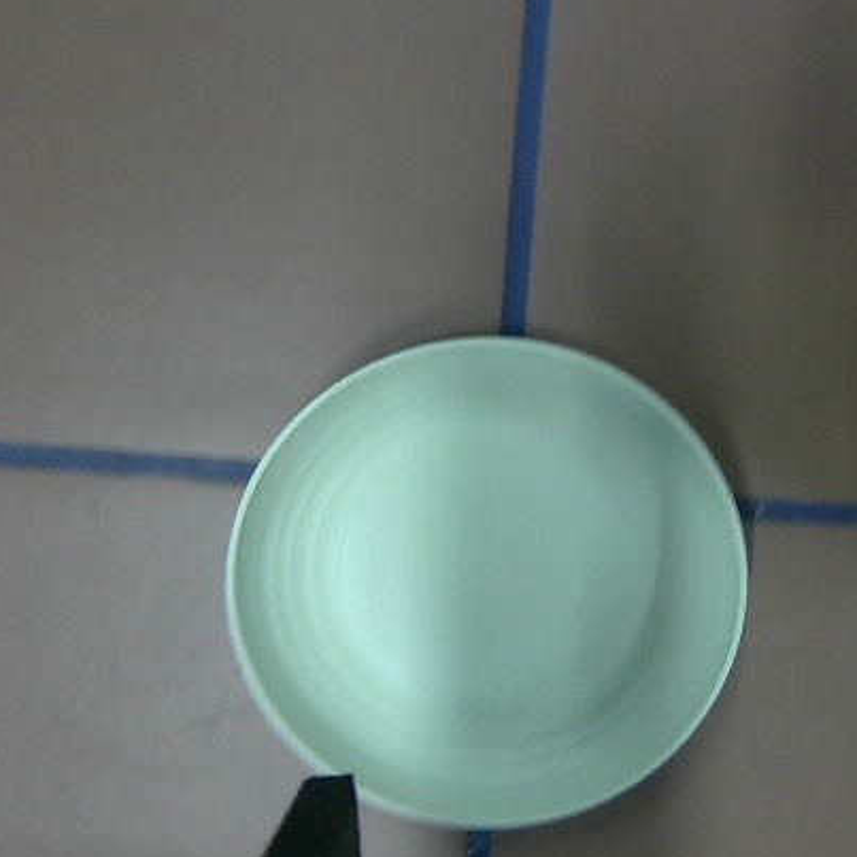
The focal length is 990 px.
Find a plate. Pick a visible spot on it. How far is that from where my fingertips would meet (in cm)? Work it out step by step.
Where the fingertips would meet: at (652, 799), depth: about 16.0 cm
Plate: at (488, 568), depth: about 40.4 cm
Forward = object depth - fingertip depth = 40.4 - 16.0 = 24.4 cm
Right of the fingertips: about -4.8 cm
Down from the fingertips: about -0.7 cm
Total distance = sqrt(forward^2 + right^2 + down^2) = sqrt(24.4^2 + (-4.8)^2 + (-0.7)^2) = 24.9 cm
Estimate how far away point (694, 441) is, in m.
0.384
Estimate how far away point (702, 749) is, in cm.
42.7
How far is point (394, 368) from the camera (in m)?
0.375
